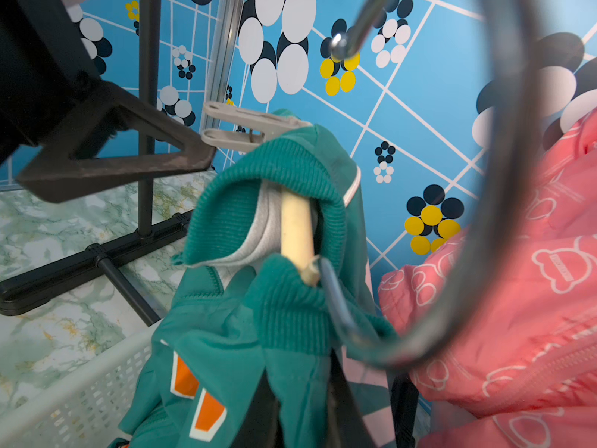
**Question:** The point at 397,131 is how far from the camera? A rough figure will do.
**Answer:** 45 centimetres

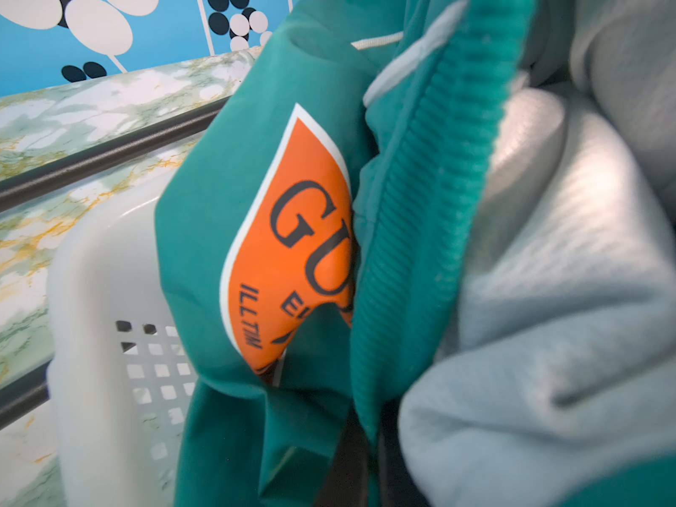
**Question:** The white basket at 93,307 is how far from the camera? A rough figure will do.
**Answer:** 13 centimetres

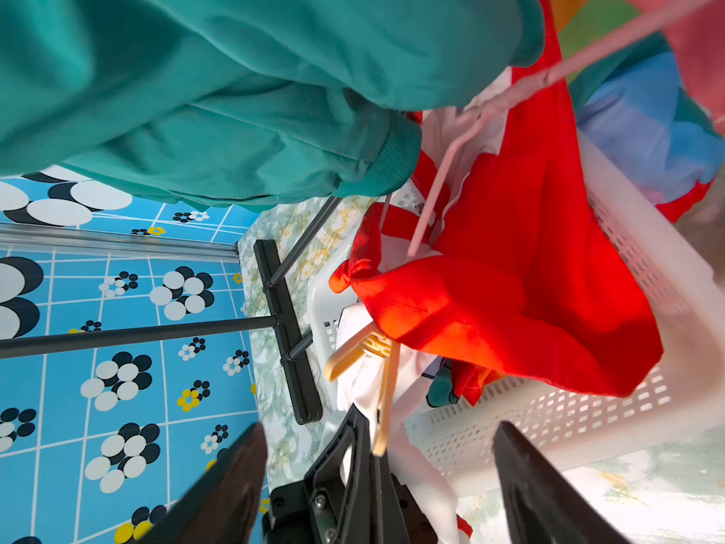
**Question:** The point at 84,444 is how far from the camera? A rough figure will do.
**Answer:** 62 centimetres

